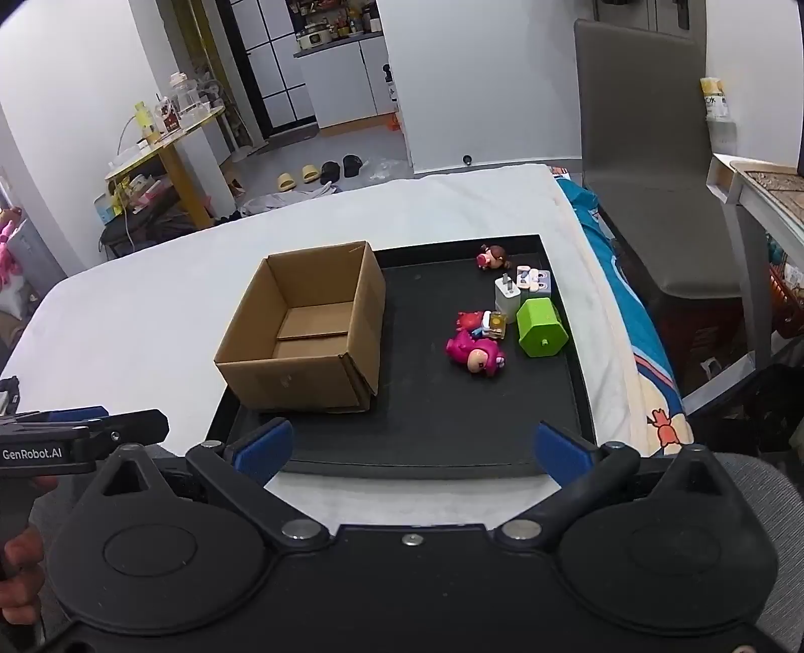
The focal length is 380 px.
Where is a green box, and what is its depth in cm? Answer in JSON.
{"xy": [542, 336], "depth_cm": 39.1}
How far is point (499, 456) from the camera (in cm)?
34.4
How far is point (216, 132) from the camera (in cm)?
252.0
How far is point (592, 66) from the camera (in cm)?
59.8
